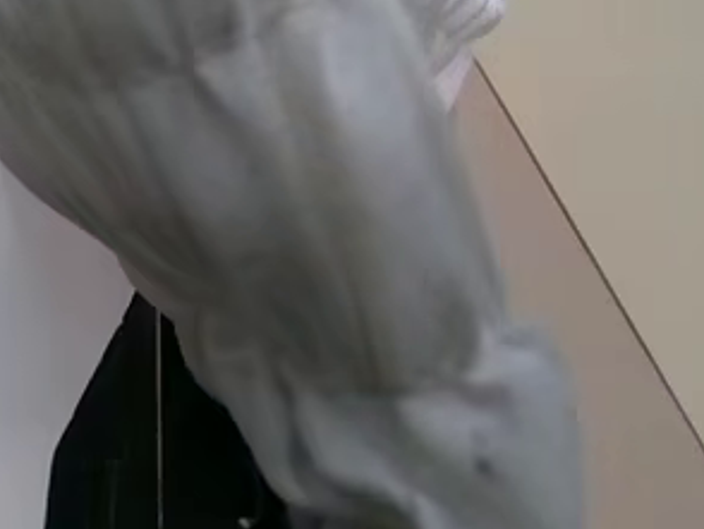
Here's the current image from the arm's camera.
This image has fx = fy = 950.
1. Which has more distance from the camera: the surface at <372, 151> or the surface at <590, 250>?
surface at <590, 250>
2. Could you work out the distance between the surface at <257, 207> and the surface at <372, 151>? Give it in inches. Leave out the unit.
0.4
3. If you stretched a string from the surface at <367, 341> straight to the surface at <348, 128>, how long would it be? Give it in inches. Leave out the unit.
0.7
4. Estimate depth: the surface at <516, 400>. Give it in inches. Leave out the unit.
3.2
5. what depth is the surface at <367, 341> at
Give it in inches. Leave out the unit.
3.1
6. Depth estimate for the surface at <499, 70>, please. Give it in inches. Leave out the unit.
12.2
